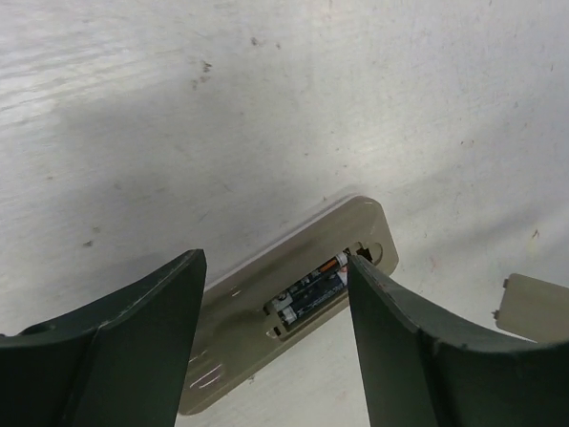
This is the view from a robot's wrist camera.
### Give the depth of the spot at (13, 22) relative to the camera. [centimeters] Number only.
12

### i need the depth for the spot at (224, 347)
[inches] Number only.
7

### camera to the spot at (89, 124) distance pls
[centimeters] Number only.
14

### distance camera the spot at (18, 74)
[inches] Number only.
5

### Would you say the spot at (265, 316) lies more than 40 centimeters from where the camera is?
No.

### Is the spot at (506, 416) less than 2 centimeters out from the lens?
No.

